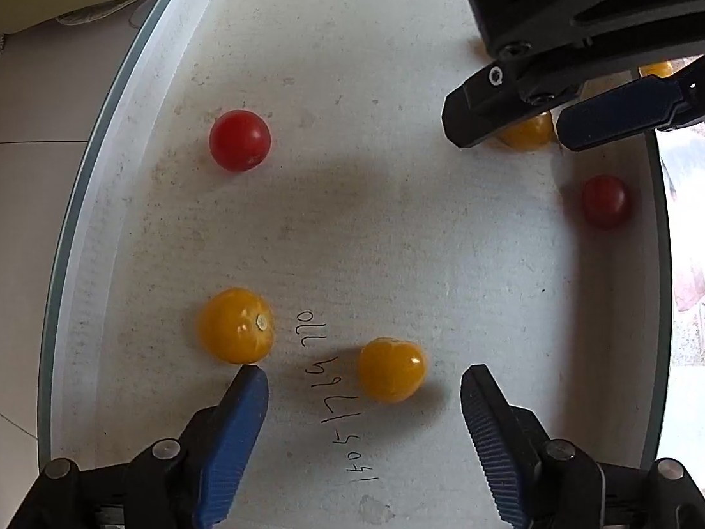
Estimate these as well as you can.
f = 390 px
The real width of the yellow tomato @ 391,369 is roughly 2.1 cm.
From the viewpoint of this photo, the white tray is 15.7 cm away.
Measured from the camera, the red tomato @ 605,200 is 13.1 cm away.
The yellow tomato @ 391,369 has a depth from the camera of 11.3 cm.
